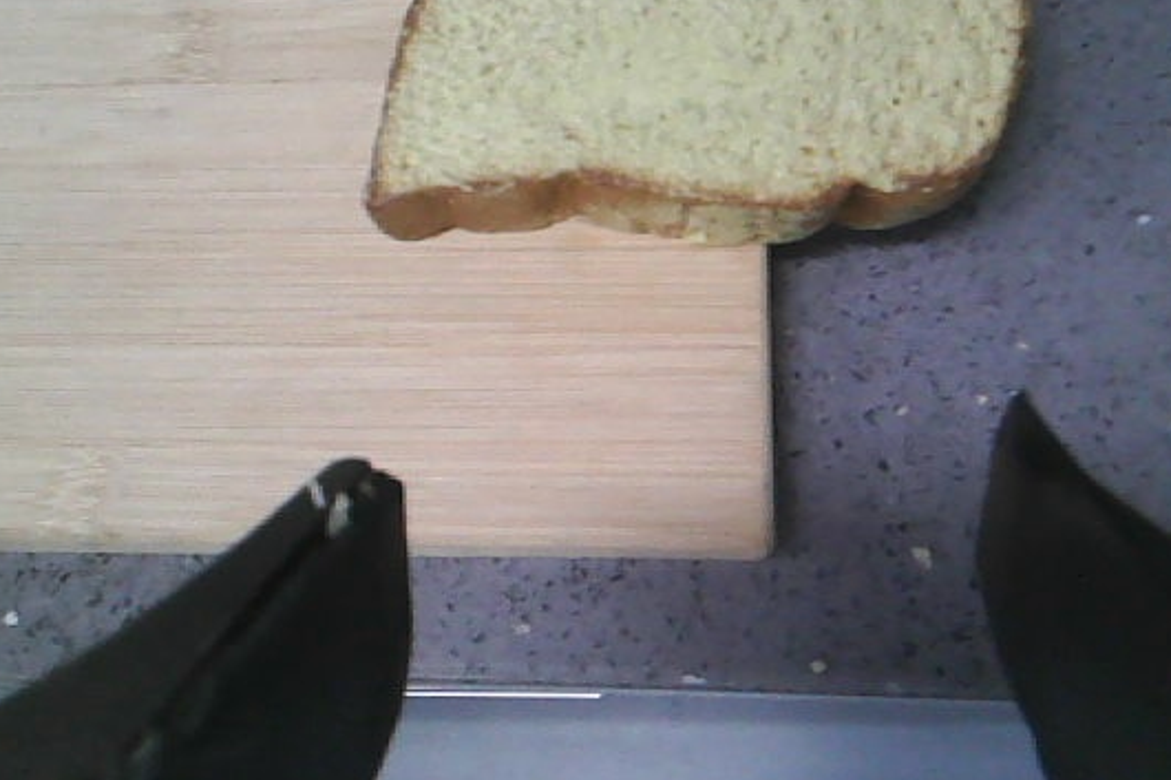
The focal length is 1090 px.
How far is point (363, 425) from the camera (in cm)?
23.0
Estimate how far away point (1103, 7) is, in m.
0.275
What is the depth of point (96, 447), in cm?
23.3
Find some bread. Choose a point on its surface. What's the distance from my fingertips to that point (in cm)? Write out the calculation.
Where the fingertips would meet: at (692, 529), depth ~ 11.7 cm
Bread: at (705, 25), depth ~ 24.4 cm
Forward = object depth - fingertip depth = 24.4 - 11.7 = 12.7 cm
Right of the fingertips ~ 0.6 cm
Down from the fingertips ~ -7.8 cm
Distance = sqrt(forward**2 + right**2 + down**2) = sqrt(12.7**2 + 0.6**2 + (-7.8)**2) = 14.9 cm
